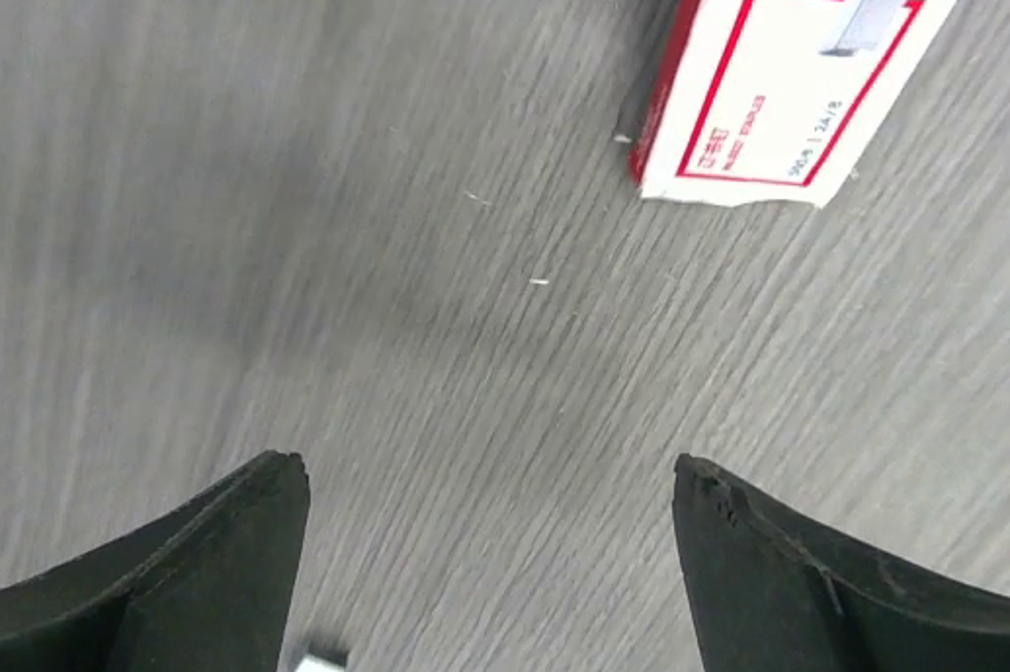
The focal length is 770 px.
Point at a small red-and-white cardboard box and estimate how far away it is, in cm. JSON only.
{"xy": [811, 8], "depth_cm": 13.2}
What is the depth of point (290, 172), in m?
0.16
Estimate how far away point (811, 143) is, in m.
0.15
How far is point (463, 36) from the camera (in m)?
0.15
